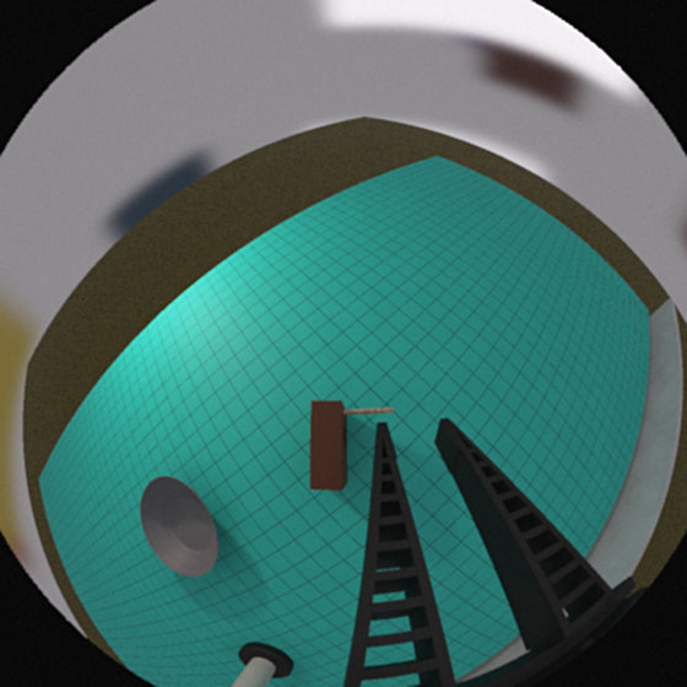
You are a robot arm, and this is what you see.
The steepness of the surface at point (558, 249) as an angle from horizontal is 0 degrees.
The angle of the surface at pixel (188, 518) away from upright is 90 degrees.
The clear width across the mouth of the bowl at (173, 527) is 159 millimetres.
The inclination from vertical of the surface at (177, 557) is 41 degrees.
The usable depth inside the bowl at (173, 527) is 39 millimetres.
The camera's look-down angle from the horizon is 63 degrees.
